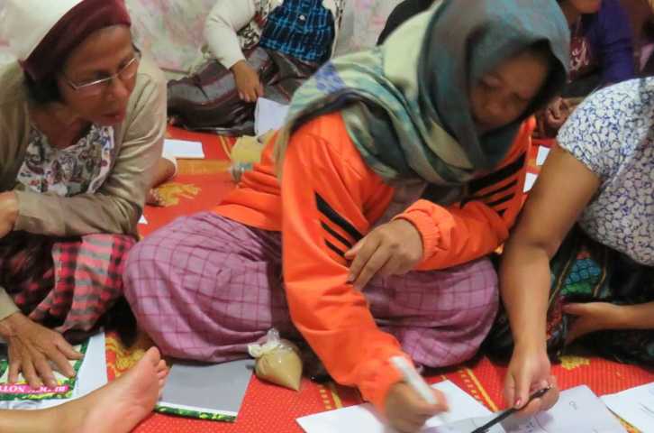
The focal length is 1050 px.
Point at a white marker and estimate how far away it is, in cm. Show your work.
Position in the image: (413, 379)
Opposite edges: (394, 356), (435, 403)
Size in pixels = sqrt((435 - 394)^2 + (403 - 356)^2) = 62 px
Physical size: about 10.0 cm
Depth = focal length * physical size / size in pixels = 1050 * 10.0 / 62 = 169.4 cm
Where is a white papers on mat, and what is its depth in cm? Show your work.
Position in the image: (184, 149)
Opposite edges: (164, 146), (204, 152)
Size in pixels = sqrt((204 - 164)^2 + (152 - 146)^2) = 40 px
Physical size: about 11.0 cm
Depth = focal length * physical size / size in pixels = 1050 * 11.0 / 40 = 288.8 cm
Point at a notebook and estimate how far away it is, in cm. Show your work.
Position in the image: (206, 390)
Opposite edges: (159, 400), (249, 382)
Size in pixels = sqrt((249 - 159)^2 + (400 - 382)^2) = 92 px
Physical size: about 16.0 cm
Depth = focal length * physical size / size in pixels = 1050 * 16.0 / 92 = 182.6 cm
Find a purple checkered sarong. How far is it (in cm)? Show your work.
Position in the image: (249, 299)
Opposite edges: (124, 280), (495, 315)
Size in pixels = sqrt((495 - 124)^2 + (315 - 280)^2) = 373 px
Physical size: about 68.8 cm
Depth = focal length * physical size / size in pixels = 1050 * 68.8 / 373 = 193.7 cm
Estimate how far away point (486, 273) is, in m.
1.99
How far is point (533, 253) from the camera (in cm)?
195.1
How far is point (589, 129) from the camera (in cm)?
188.8
